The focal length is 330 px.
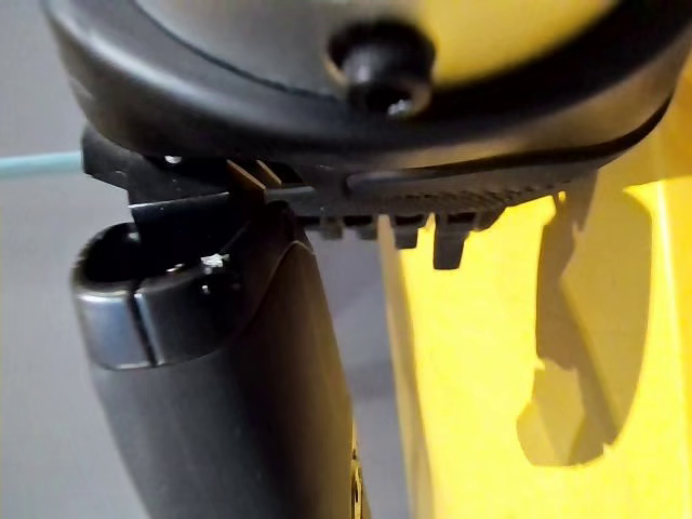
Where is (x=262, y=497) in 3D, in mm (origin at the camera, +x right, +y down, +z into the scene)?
(-16, 40, 56)

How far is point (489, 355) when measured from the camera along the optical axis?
147mm

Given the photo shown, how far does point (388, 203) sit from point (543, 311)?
87 millimetres

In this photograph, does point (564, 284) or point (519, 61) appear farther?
point (564, 284)

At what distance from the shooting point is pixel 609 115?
0.050m

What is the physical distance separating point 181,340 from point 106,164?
3.9 centimetres

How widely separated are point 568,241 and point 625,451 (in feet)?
0.226

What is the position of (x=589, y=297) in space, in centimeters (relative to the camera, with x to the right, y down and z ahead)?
(8.1, 1.1, 11.1)

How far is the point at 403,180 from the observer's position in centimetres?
6.0

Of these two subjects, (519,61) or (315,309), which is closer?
(519,61)

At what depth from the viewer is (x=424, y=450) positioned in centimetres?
22.5

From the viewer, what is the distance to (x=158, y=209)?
55 mm

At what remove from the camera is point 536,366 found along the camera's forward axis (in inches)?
5.15

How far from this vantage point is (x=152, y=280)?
0.045m

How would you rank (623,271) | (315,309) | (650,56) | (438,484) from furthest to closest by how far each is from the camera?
(438,484)
(623,271)
(315,309)
(650,56)

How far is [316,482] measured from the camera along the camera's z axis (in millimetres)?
68

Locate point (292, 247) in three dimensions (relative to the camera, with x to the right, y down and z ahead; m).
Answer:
(-0.012, -0.003, 0.063)

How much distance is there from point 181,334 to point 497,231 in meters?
0.118

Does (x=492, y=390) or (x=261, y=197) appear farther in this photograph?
(x=492, y=390)

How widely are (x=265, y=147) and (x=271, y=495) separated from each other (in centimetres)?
5.9

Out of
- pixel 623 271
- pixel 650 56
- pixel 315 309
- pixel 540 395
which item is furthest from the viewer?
pixel 540 395

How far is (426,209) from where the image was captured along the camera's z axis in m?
0.072

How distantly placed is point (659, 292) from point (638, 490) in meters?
0.059
